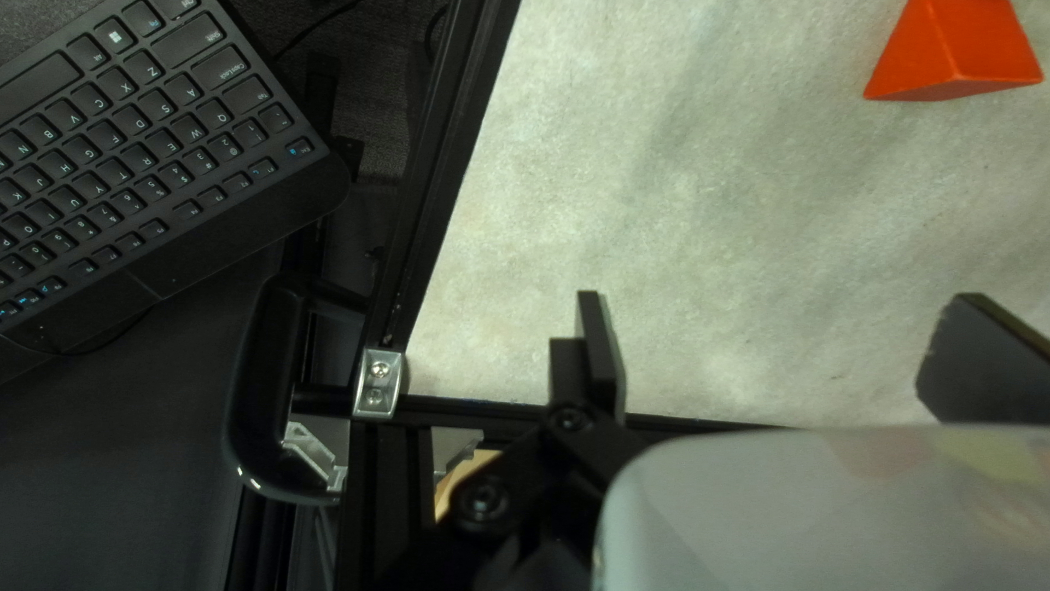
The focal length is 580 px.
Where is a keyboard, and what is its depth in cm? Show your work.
Location: (162, 144)
Edges: (58, 31), (190, 283)
Apparent size = sqrt((190 - 58)**2 + (283 - 31)**2) = 284 px
Actual size ~ 18.0 cm
Distance from the camera = focal length * actual size / apparent size = 580 * 18.0 / 284 = 36.8 cm
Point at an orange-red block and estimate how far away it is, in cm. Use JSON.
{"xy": [957, 54], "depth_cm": 20.3}
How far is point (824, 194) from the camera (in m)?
0.273
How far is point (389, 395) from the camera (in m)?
0.285
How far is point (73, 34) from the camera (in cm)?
31.4
